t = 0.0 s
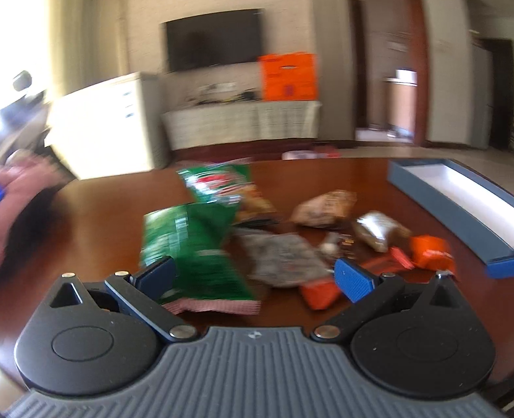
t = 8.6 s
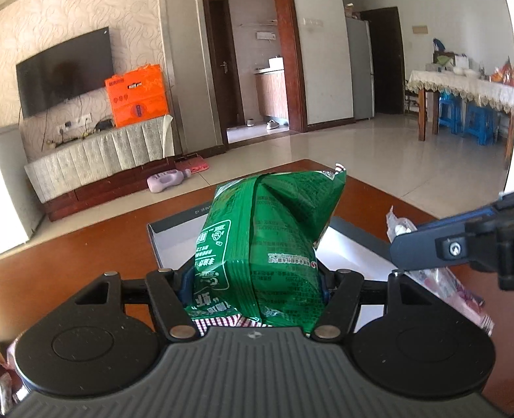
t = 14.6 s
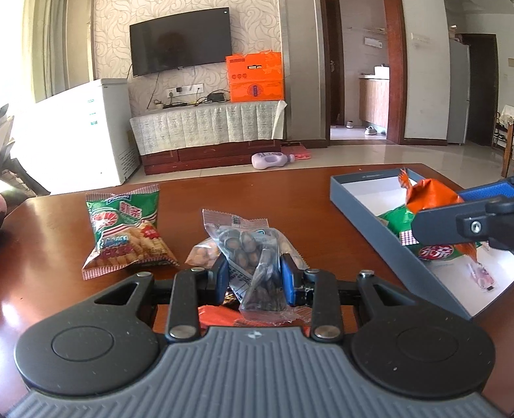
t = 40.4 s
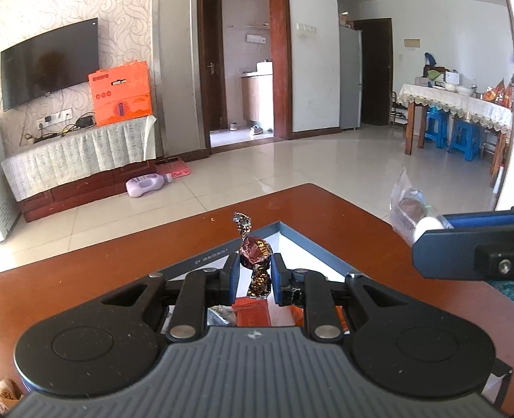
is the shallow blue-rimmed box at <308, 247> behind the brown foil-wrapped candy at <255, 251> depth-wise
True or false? true
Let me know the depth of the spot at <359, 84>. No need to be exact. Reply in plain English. 10 ft.
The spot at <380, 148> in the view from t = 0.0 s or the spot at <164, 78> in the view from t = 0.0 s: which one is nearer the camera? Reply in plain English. The closer one is the spot at <164, 78> in the view from t = 0.0 s.
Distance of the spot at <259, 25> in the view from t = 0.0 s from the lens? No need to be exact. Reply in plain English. 6 ft.
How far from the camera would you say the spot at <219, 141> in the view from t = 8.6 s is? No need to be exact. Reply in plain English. That's 7 ft.
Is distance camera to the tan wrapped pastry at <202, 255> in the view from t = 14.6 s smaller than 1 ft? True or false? true
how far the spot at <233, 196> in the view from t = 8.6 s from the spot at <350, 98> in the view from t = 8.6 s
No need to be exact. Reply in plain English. Close to 11 ft.
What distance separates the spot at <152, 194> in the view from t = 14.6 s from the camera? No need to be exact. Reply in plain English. Estimated at 1 ft.
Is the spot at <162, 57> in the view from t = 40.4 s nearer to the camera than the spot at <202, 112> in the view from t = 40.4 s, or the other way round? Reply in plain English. The spot at <162, 57> in the view from t = 40.4 s.
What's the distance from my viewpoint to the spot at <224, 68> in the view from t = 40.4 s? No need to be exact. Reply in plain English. Its depth is about 10 ft.
